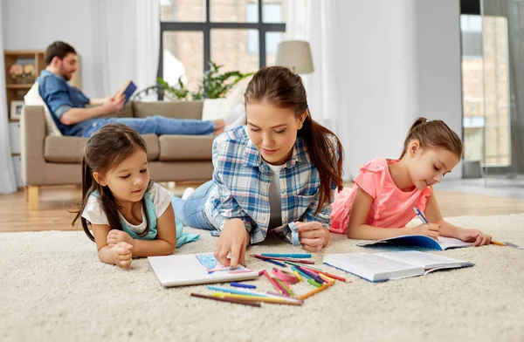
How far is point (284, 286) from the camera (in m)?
0.977
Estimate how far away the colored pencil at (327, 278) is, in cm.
105.2
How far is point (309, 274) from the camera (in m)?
1.056
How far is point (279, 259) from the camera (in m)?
1.264
